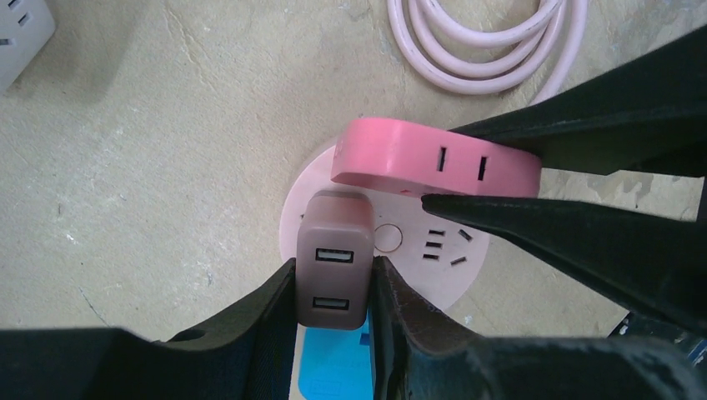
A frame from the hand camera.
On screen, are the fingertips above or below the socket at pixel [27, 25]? below
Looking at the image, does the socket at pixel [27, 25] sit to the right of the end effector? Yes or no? no
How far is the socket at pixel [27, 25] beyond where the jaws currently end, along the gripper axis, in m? 0.062
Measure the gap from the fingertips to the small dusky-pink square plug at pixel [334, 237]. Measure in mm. 33
